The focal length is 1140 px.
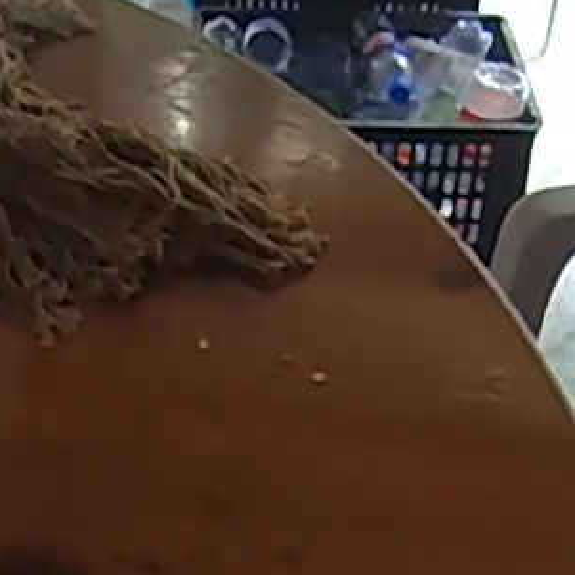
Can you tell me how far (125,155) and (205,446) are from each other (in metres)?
0.183

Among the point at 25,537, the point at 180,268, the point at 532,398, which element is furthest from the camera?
the point at 180,268

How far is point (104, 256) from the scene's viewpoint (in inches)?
21.27

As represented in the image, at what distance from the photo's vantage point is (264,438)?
18.60 inches

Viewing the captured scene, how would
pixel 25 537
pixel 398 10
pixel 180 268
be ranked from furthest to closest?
pixel 398 10 → pixel 180 268 → pixel 25 537

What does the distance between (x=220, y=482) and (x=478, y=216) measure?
48.88 inches

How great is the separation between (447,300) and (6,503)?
0.220 meters

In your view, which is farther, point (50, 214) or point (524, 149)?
point (524, 149)

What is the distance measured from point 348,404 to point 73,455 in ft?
0.383

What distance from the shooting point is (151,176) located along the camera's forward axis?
570 millimetres

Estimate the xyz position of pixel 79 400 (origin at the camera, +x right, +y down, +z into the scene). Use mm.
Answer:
(-88, 48, 485)

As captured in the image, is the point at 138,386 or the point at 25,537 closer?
the point at 25,537

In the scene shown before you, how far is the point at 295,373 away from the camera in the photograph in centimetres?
50.1

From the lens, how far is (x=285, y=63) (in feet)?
5.285

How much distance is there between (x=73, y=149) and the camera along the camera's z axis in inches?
22.55

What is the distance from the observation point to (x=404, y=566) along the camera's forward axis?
0.430 m

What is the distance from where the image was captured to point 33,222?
0.547 metres

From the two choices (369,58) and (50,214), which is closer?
(50,214)

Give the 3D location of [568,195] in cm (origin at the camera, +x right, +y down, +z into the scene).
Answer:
(21.5, -7.0, 87.0)

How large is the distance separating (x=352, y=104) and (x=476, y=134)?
22.7cm

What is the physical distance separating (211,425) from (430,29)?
1.312 metres

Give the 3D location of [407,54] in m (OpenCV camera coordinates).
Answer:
(0.172, -0.333, 1.630)

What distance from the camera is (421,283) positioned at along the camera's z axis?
548mm
